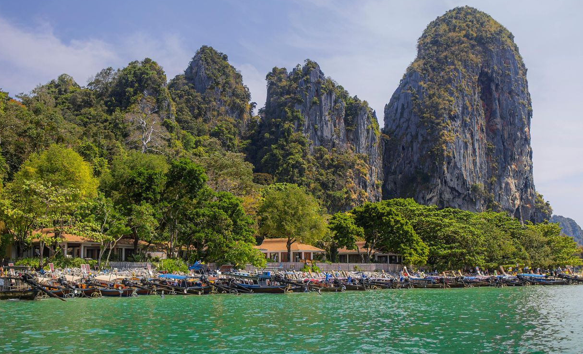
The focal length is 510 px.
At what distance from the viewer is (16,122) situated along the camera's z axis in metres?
50.6

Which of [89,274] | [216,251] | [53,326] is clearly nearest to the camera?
[53,326]

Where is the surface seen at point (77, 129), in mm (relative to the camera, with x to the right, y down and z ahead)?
(-27616, -6052, 70350)

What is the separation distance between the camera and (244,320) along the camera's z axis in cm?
2353

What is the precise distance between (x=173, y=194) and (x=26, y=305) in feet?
72.5

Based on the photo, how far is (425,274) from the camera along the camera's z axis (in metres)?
59.5

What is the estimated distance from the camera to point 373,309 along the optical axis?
96.4 ft

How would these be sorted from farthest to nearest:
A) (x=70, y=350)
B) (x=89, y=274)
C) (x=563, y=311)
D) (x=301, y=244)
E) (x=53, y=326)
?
(x=301, y=244)
(x=89, y=274)
(x=563, y=311)
(x=53, y=326)
(x=70, y=350)

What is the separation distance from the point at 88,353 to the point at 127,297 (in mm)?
22713

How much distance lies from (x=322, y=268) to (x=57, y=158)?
28807 millimetres

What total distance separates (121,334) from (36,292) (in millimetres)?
16492

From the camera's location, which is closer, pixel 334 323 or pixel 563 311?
pixel 334 323

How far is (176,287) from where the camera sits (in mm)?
39691

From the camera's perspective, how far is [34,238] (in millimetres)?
43981

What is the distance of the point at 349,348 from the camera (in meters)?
16.1

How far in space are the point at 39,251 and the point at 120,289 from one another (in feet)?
47.3

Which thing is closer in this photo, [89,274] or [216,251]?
[89,274]

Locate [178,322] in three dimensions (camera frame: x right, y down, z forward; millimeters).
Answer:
(-4907, 6438, 22948)

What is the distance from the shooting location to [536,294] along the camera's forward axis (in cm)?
4449

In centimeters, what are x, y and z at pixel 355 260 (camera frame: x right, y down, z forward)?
(917, 1192, 7132)

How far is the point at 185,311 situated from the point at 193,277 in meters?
14.9

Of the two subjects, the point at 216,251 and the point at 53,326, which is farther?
the point at 216,251

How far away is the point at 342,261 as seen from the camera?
7029cm
